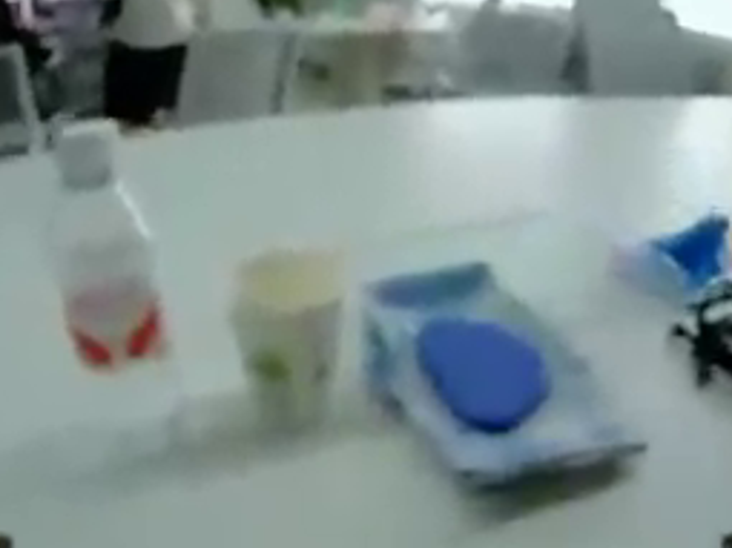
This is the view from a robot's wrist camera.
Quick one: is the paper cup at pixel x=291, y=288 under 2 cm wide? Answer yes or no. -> No
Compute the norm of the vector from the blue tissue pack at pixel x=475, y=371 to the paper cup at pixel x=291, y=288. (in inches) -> 5 in
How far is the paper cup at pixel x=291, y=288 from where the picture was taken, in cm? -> 34 cm
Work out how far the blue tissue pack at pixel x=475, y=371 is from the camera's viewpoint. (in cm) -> 36 cm
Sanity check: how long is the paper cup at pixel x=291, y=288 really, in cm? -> 10 cm
